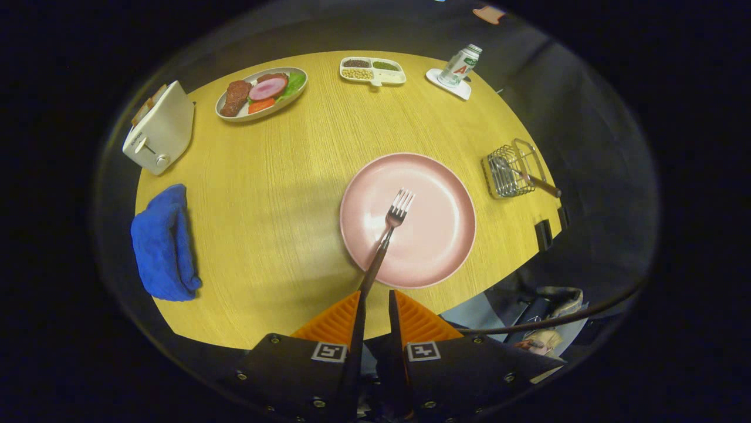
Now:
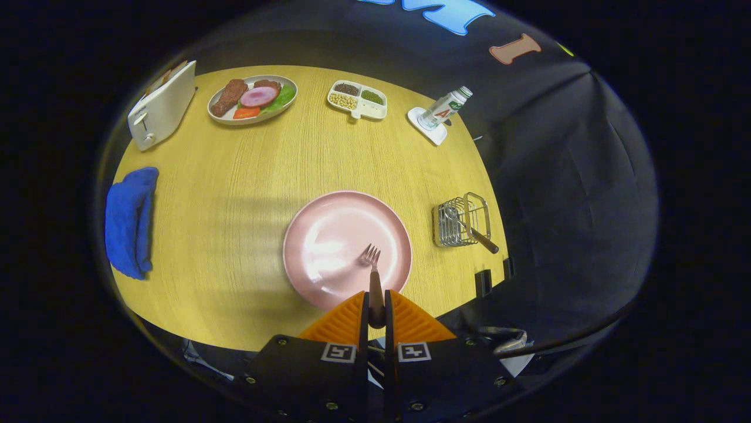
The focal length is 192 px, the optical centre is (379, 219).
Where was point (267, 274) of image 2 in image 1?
[327, 256]
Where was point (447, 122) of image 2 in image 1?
[467, 79]
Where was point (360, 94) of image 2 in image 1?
[372, 65]
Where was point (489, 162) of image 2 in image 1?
[519, 111]
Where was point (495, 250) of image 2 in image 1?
[557, 194]
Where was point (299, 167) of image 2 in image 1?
[335, 141]
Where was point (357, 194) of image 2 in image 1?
[403, 156]
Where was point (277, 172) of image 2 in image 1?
[313, 151]
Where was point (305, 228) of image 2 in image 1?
[359, 200]
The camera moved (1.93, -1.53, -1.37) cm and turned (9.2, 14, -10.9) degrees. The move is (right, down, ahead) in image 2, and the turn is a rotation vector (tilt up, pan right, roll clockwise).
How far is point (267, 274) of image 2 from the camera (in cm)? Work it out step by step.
In image 1: (327, 256)
Lens distortion: too large to triangulate
Estimated depth ≈ 22.6 cm
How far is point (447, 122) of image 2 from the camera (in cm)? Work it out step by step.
In image 1: (467, 79)
Lens distortion: too large to triangulate
Estimated depth ≈ 60.5 cm
